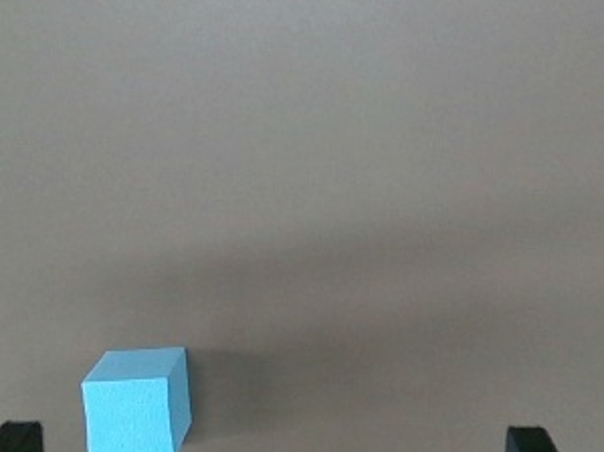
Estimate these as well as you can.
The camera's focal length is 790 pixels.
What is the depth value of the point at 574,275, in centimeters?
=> That's 57.3 cm.
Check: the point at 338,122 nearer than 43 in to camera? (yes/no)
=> yes
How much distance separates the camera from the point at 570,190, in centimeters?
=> It's roughly 56.1 cm from the lens.
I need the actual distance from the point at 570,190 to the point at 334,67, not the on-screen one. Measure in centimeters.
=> My estimate is 19.3 cm.
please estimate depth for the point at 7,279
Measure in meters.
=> 0.591 m, roughly.
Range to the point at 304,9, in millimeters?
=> The camera is 541 mm from the point at 304,9.
